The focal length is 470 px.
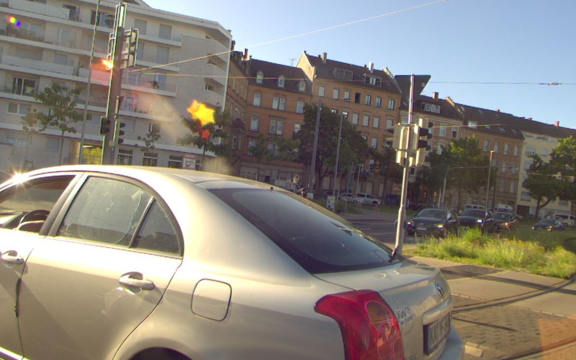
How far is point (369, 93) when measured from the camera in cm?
7765

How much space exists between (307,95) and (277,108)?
526cm

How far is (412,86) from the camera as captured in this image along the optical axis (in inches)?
436

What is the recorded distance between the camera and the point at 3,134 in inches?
1854

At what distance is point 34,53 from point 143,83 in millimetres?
11286

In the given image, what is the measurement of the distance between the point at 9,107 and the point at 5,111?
24.2 inches

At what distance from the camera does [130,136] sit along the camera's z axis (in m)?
50.7

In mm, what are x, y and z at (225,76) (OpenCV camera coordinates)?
(-7743, -12176, 56813)

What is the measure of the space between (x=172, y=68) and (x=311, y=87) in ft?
91.3

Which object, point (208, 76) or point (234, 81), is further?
point (234, 81)

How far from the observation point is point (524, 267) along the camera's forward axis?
1286 cm

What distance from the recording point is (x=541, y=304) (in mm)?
7797

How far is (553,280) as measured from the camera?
11.1 metres

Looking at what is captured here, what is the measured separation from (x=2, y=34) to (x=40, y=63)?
14.2 feet

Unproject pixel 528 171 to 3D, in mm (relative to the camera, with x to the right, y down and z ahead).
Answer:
(37055, -1284, 73754)

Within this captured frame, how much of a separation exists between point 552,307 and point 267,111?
215 ft

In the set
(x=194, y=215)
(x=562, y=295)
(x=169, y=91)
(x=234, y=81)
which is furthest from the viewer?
(x=234, y=81)

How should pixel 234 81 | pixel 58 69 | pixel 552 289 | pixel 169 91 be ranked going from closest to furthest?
pixel 552 289 < pixel 58 69 < pixel 169 91 < pixel 234 81

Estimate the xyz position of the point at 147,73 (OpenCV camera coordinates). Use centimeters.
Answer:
(-1565, -1141, 5119)

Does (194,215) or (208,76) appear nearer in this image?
(194,215)

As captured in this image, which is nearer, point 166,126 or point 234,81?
point 166,126

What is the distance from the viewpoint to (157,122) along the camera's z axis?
167 feet

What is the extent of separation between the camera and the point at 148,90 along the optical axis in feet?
168
